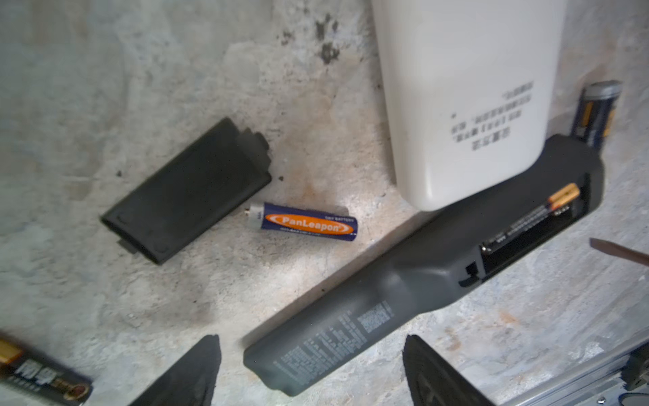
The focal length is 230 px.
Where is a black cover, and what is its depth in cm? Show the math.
Position in the image: (186, 192)
Edges: (129, 243), (263, 137)
Size in pixels = sqrt((263 - 129)^2 + (243 - 137)^2) = 171 px
True size ≈ 5.8 cm
Distance = focal length * true size / size in pixels = 230 * 5.8 / 171 = 7.8 cm
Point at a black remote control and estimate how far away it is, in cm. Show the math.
Position in the image: (414, 288)
Edges: (409, 235), (453, 302)
Size in pixels = sqrt((453 - 409)^2 + (302 - 235)^2) = 80 px
True size ≈ 3.8 cm
Distance = focal length * true size / size in pixels = 230 * 3.8 / 80 = 10.9 cm
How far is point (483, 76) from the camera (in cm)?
6.6
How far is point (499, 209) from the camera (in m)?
0.10
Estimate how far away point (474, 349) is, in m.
0.17
